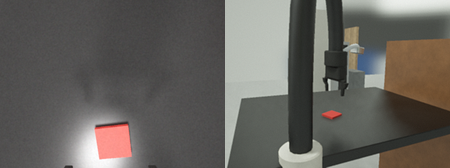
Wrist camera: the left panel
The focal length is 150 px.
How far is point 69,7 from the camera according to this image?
19.8cm

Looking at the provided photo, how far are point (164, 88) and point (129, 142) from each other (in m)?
0.09

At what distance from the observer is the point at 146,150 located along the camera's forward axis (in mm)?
220

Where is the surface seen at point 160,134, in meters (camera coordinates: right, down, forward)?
(0.070, 0.076, 0.217)

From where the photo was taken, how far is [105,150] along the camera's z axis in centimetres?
21.5

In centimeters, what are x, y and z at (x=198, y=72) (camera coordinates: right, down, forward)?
(11.8, -1.5, 20.6)

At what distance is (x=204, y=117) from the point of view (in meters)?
0.21

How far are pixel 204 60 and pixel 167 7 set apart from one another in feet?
0.28

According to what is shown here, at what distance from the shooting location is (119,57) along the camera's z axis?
0.20 meters

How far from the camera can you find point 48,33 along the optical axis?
20.2 cm

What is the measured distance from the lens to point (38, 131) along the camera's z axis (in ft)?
0.72

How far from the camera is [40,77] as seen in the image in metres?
0.21

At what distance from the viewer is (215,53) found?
20.2 centimetres

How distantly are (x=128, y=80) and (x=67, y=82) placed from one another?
86mm

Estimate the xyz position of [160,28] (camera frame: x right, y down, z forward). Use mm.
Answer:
(62, -73, 199)

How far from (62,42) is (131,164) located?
20.5 cm

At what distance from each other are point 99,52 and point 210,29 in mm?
148

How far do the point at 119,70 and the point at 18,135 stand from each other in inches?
7.15
